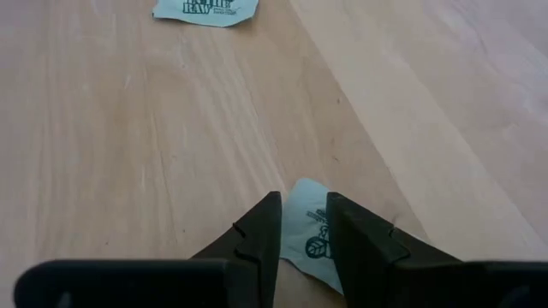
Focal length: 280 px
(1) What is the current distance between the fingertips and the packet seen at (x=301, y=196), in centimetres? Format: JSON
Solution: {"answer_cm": 0.6}
